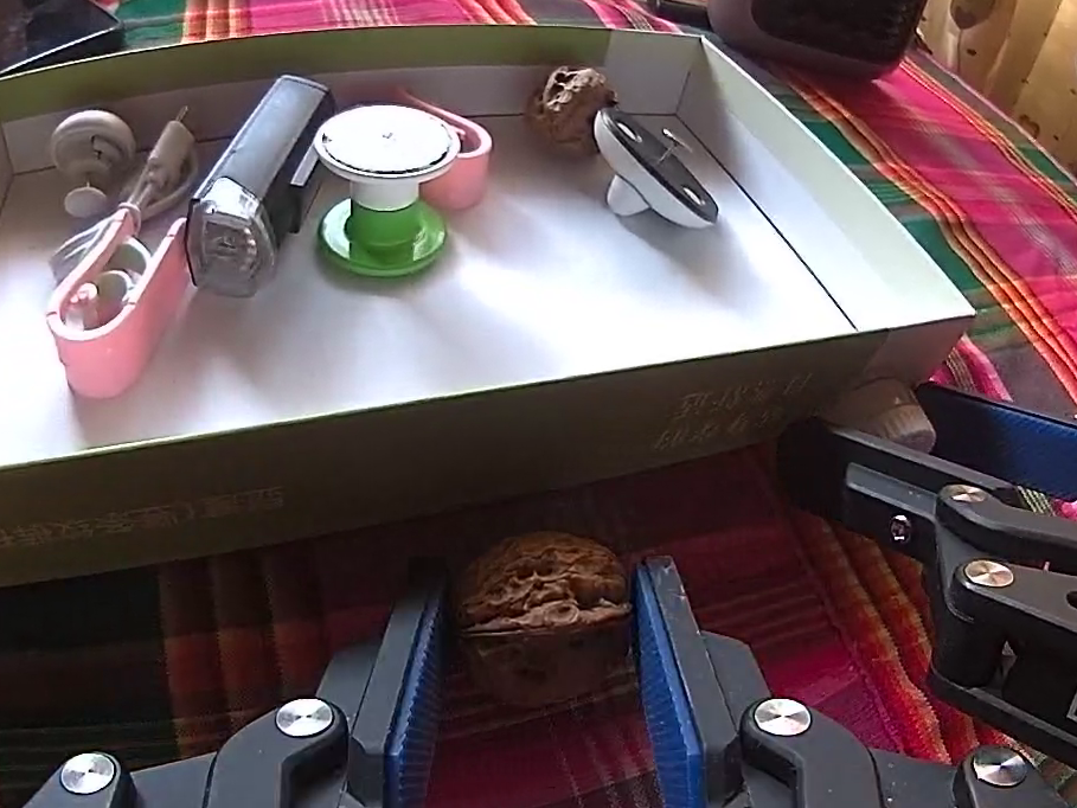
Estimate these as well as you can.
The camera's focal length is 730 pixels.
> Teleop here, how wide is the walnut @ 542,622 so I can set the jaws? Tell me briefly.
Looks like 2.7 cm.
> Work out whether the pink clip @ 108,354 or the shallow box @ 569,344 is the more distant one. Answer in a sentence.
The shallow box sits farther back.
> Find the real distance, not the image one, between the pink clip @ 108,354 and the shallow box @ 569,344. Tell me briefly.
Approximately 10.4 cm.
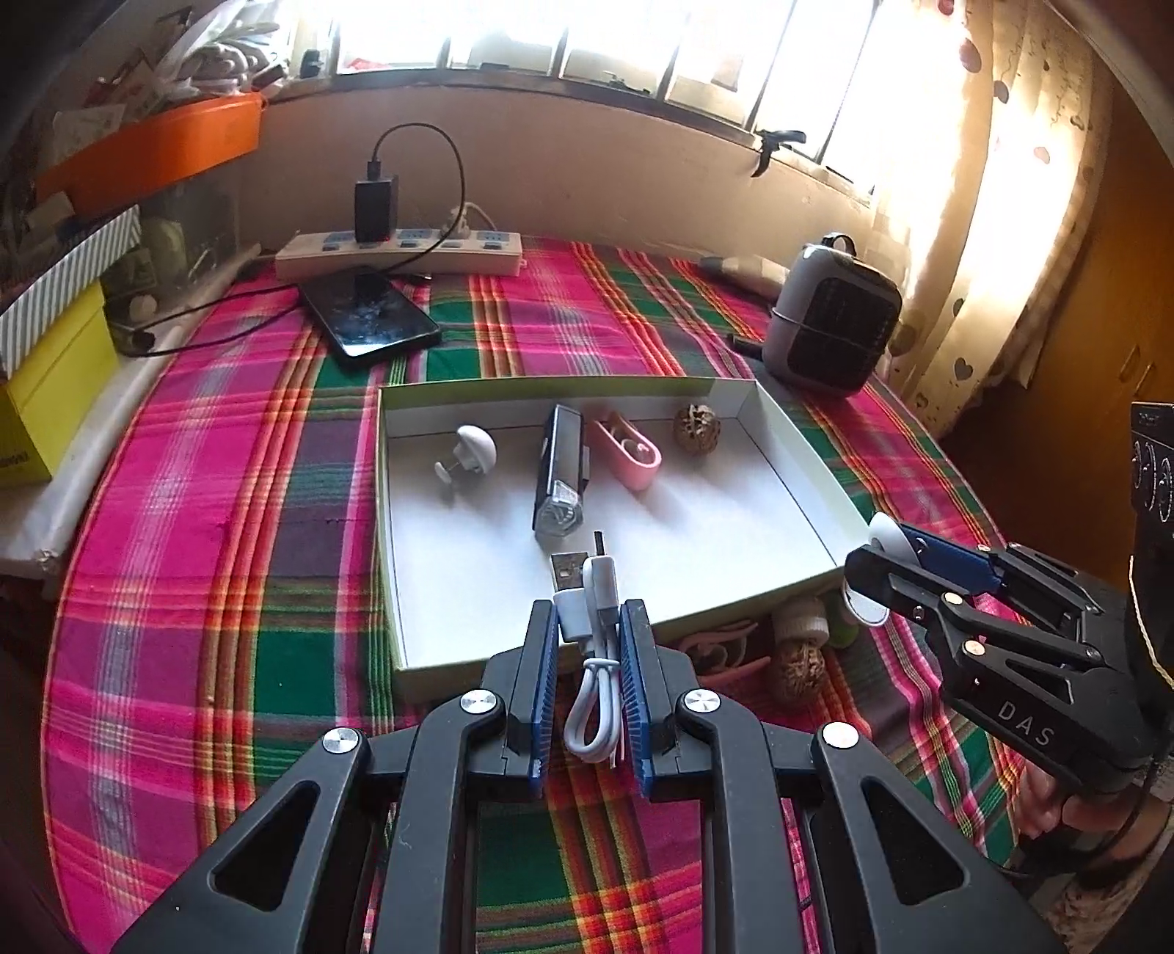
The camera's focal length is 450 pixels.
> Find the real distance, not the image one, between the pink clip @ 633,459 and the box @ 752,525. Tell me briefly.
Approximately 7.8 cm.
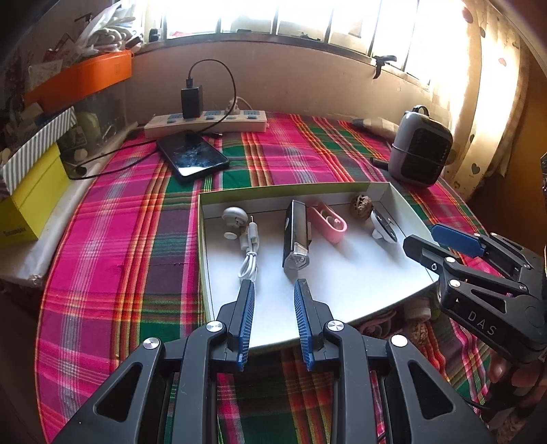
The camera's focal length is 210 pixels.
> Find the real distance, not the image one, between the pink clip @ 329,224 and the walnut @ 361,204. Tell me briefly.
Approximately 5.5 cm.
